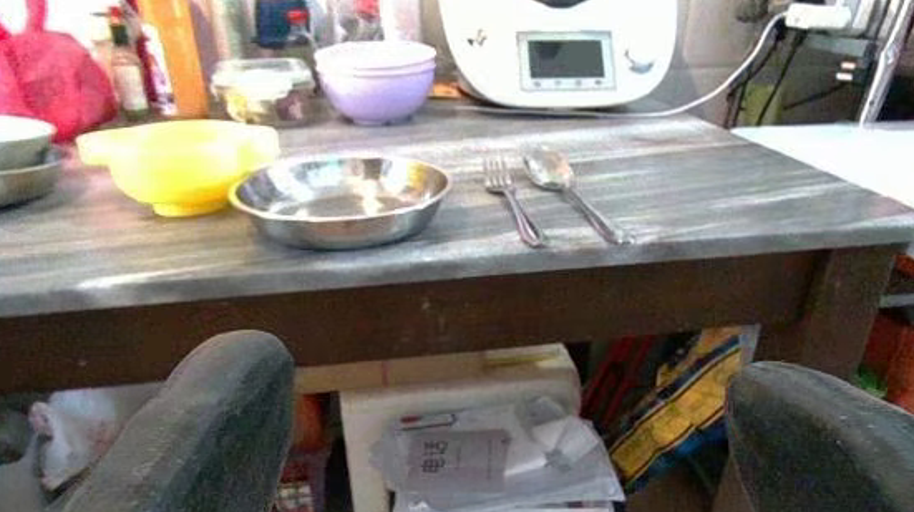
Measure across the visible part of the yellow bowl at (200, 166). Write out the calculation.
Physical size ≈ 11.9 cm
Edges: (111, 175), (273, 159)
Size in the image = √((273 − 111)² + (175 − 159)²) = 163 px
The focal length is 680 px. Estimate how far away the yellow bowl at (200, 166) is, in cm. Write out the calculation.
Distance = focal length × physical size / size in the image = 680 × 11.9 / 163 = 49.6 cm
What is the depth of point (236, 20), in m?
0.95
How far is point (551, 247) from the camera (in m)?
0.47
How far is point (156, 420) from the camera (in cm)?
7.3
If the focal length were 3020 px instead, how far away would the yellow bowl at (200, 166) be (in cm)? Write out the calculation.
Distance = focal length × physical size / size in the image = 3020 × 11.9 / 163 = 220.5 cm
